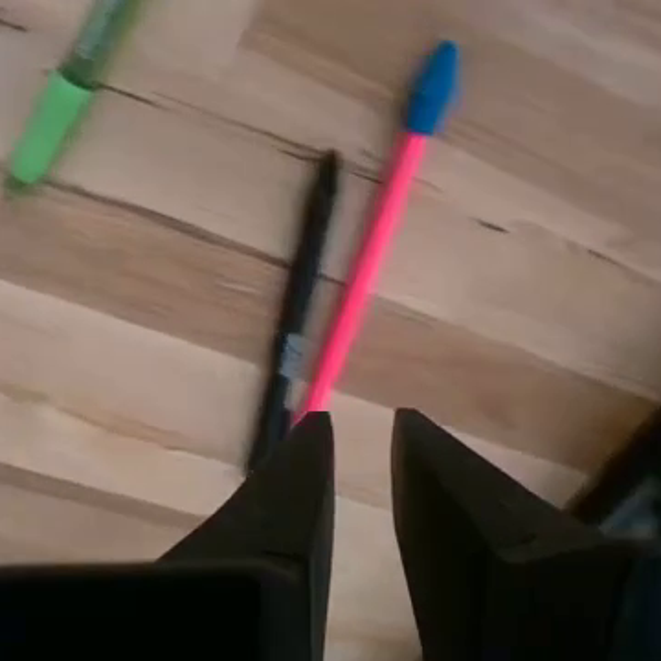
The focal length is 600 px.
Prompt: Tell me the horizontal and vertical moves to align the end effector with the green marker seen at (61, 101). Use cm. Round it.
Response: 8 cm to the left; 6 cm up

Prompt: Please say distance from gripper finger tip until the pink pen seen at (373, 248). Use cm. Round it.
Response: 10 cm

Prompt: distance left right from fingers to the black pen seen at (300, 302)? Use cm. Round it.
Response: 1 cm to the left

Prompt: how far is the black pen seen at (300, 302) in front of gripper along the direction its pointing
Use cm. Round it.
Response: 10 cm

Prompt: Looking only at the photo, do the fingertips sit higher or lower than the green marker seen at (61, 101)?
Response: lower

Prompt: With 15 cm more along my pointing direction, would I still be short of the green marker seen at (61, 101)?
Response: no

